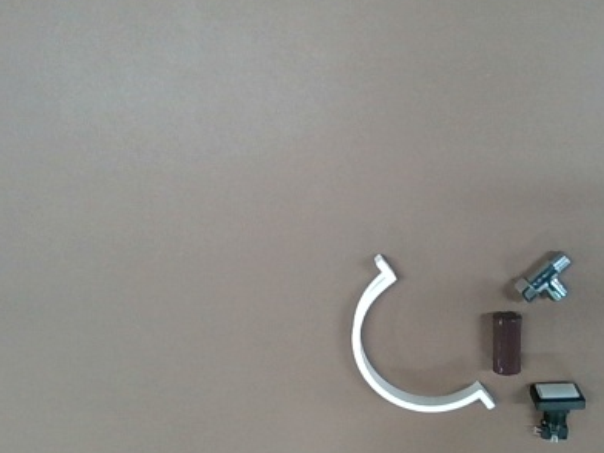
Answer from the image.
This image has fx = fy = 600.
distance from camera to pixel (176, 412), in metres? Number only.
0.659
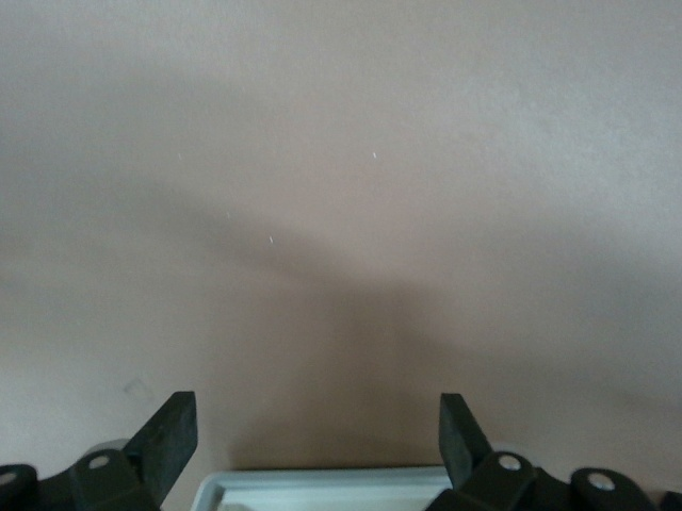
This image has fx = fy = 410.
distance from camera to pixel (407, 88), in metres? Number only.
0.267
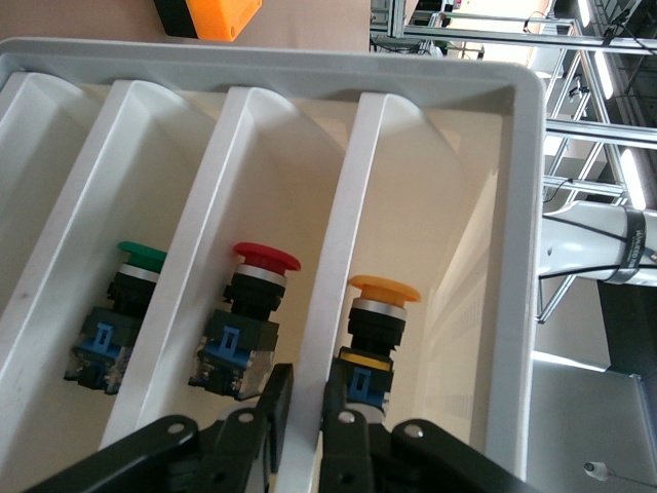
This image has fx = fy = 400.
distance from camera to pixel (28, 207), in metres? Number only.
0.228
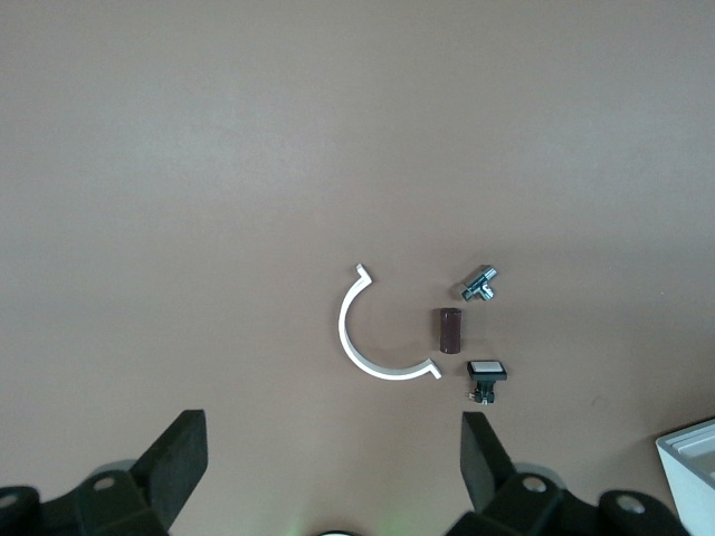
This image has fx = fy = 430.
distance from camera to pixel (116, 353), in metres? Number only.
0.645
